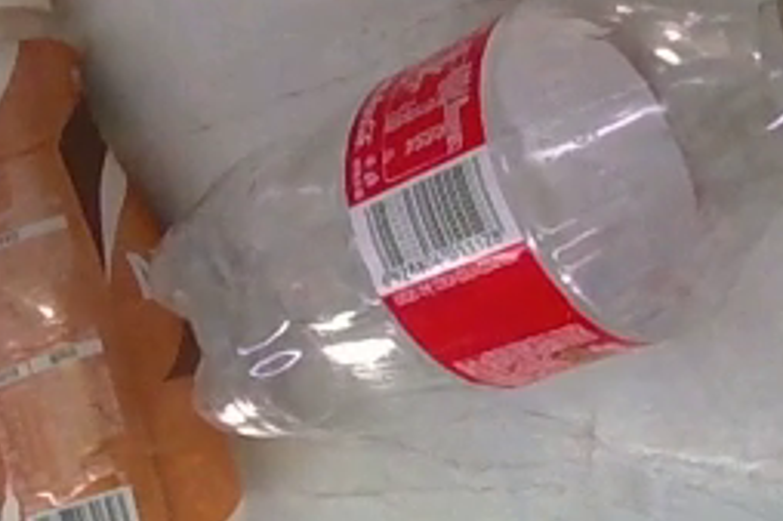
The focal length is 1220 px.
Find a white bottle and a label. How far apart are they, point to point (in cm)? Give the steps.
White bottle: pixel (516, 214), depth ≈ 18.4 cm
Label: pixel (448, 254), depth ≈ 19.1 cm
Difference across the image ≈ 1.2 cm
Depth difference = 19.1 - 18.4 = 0.7 cm
Distance = √(difference across the image² + depth difference²) = √(1.2² + 0.7²) = 1.4 cm
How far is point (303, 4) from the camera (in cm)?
28.0
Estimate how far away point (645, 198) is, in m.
0.18
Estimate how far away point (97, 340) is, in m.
0.28
